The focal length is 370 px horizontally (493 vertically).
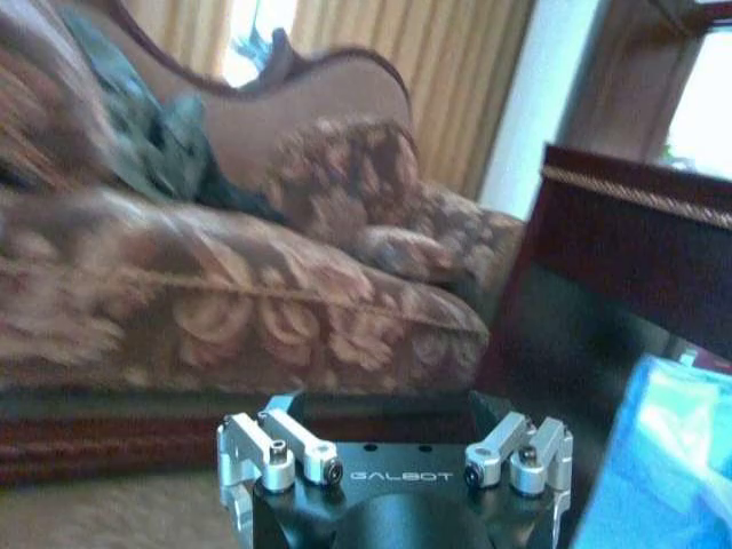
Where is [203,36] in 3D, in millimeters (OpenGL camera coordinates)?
(-861, 939, -1897)

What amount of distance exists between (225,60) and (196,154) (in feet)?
3.352

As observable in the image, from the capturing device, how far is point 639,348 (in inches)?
21.69

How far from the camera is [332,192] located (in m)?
1.470

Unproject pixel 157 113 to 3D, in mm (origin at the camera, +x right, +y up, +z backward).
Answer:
(-625, 365, -1081)

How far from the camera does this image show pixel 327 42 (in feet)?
7.248

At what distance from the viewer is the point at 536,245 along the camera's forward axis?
0.698 m

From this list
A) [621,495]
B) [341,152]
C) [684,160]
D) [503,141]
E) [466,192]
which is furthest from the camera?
[466,192]

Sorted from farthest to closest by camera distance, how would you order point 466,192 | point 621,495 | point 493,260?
point 466,192 → point 493,260 → point 621,495

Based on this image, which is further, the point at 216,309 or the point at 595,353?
the point at 216,309

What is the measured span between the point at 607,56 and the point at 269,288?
250.4 cm

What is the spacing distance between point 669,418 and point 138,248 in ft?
2.595

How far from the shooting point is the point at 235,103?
4.974ft

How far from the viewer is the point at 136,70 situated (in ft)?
4.147

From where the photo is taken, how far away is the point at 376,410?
110.1cm

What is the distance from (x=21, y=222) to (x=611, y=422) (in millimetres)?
935

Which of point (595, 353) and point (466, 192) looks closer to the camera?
point (595, 353)

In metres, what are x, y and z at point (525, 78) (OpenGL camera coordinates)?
(1.125, 1.098, -2.687)

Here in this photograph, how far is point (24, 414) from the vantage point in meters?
0.646

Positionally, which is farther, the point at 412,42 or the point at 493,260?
the point at 412,42

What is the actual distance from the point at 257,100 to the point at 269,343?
1070mm

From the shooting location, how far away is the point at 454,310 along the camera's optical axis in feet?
3.881

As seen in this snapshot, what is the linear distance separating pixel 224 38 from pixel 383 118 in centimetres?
94.9
